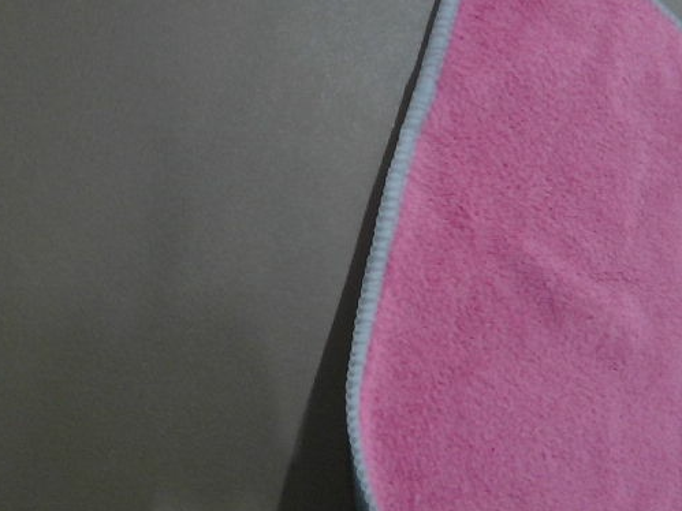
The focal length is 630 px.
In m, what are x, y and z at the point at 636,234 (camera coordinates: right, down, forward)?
(0.109, -0.008, 0.236)

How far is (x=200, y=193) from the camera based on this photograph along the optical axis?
6.21 inches

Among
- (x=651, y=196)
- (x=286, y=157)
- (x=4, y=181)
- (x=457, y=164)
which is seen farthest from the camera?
(x=651, y=196)

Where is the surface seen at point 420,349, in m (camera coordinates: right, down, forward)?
(0.023, 0.027, 0.185)

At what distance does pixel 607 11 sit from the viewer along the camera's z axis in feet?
0.791

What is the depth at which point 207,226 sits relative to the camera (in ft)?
0.519

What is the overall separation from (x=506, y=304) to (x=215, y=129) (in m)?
0.105

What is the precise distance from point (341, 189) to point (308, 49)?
0.132ft

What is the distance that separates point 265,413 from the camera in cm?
16.3

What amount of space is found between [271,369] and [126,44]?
8.8 cm

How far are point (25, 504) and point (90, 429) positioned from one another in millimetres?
19

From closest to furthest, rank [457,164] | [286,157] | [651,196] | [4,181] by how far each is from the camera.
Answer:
[4,181]
[286,157]
[457,164]
[651,196]

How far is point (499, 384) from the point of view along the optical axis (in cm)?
19.8

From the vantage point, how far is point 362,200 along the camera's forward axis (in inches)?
7.17

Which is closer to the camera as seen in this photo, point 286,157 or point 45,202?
point 45,202

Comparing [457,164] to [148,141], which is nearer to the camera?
[148,141]

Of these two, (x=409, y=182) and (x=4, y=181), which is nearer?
(x=4, y=181)

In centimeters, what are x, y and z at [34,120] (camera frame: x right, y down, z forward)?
(-6.8, -3.0, 13.9)

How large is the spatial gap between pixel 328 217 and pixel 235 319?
0.038m

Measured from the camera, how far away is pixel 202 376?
0.510 feet

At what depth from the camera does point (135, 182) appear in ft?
0.491

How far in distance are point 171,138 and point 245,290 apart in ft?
0.138

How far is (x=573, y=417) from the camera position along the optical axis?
21.3 cm
